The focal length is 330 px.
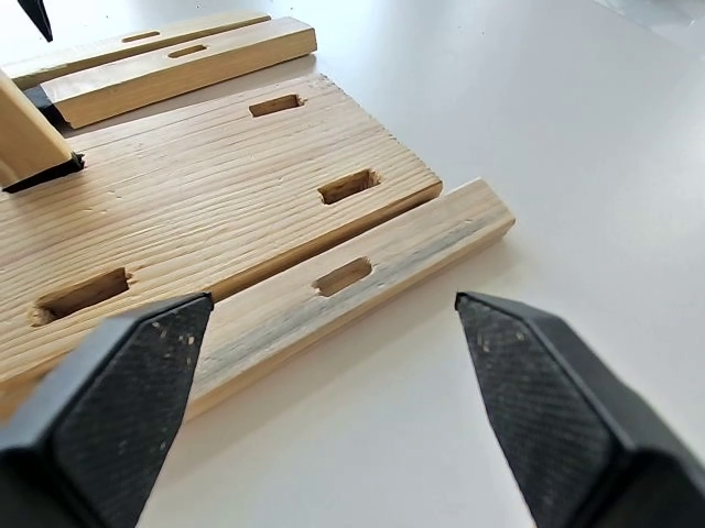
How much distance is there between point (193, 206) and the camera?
0.162 meters

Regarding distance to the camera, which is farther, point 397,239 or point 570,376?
point 397,239

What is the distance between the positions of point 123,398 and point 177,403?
0.019 meters

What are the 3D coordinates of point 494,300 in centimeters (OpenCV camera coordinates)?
(3.8, 0.5, 8.5)

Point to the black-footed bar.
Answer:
[362, 274]

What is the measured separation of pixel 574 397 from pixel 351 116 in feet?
0.651

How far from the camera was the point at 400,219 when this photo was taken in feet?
0.552

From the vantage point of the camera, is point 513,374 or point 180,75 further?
point 180,75

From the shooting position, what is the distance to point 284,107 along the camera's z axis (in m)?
0.220

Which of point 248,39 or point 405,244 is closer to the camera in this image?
point 405,244

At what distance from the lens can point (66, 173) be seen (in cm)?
17.0

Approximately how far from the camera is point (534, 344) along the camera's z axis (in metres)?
0.064

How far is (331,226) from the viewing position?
6.25 inches

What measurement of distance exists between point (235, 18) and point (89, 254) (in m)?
0.246

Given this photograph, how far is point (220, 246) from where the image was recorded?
0.491 ft

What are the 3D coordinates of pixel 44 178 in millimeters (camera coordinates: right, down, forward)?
(-151, -52, 167)

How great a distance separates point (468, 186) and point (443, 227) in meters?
0.034

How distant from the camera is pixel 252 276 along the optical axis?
14.5 cm
